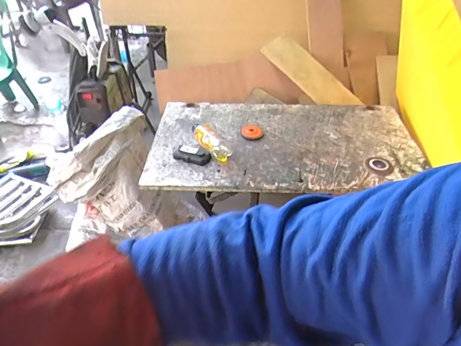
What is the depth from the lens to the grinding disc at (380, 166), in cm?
102.9
